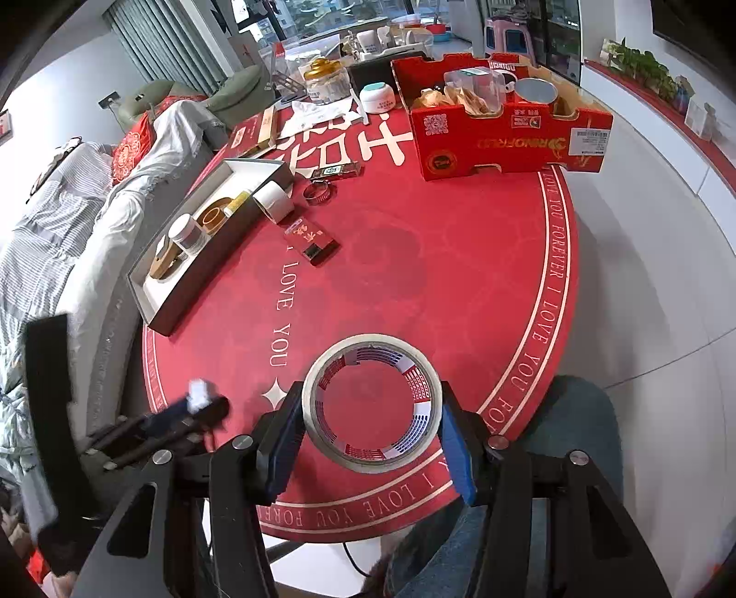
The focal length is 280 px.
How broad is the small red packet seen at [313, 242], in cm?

3.3 cm

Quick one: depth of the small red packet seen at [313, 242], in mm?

279 mm

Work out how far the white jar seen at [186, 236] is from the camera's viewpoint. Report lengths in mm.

284 mm

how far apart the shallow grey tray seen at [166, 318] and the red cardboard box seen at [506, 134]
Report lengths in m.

0.447 m

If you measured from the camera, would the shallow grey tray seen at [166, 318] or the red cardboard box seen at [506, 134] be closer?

The red cardboard box

